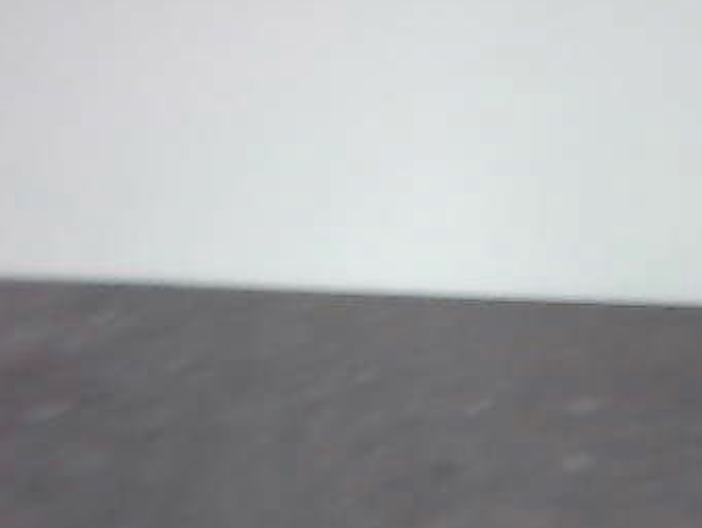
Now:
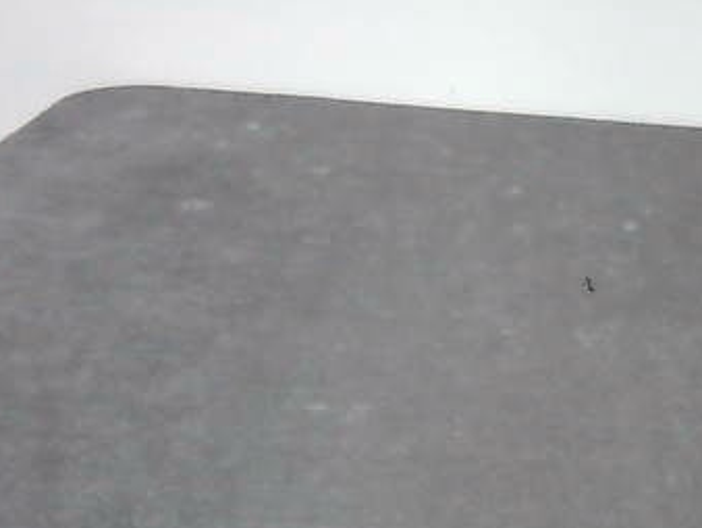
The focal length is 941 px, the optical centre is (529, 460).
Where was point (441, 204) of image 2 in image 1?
[296, 394]
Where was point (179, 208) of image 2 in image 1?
[29, 415]
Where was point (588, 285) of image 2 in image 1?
[441, 473]
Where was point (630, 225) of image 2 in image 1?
[477, 406]
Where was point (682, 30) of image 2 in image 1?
[516, 217]
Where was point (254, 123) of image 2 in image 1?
[105, 316]
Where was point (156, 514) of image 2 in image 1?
out of view
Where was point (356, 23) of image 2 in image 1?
[206, 217]
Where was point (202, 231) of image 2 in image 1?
[53, 440]
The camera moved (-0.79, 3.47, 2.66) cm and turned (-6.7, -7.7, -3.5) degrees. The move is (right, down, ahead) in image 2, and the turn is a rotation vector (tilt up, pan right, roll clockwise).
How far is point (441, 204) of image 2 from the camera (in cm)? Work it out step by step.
Same point in image 1: (296, 394)
Lens distortion: small
With the camera's turn undone = (296, 394) rotated by (6.7, 7.7, 3.5) degrees = (432, 275)
Parallax in y = 275 - 204 = 71 px
Pixels from centre = 275 - 460 = -185 px
Depth = (focal length · move down - pixels from centre · move ahead) / parallax = (941 · 3.47 - (-185) · 2.66) / 71 = (3265.27 - (-492.1)) / 71 = 3757.37 / 71 = 52.9 cm
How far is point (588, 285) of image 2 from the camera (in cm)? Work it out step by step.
Same point in image 1: (441, 473)
Lens distortion: small
With the camera's turn undone = (441, 473) rotated by (6.7, 7.7, 3.5) degrees = (570, 361)
Parallax in y = 361 - 285 = 76 px
Pixels from centre = 361 - 460 = -99 px
Depth = (focal length · move down - pixels from centre · move ahead) / parallax = (941 · 3.47 - (-99) · 2.66) / 76 = (3265.27 - (-263.34)) / 76 = 3528.61 / 76 = 46.4 cm
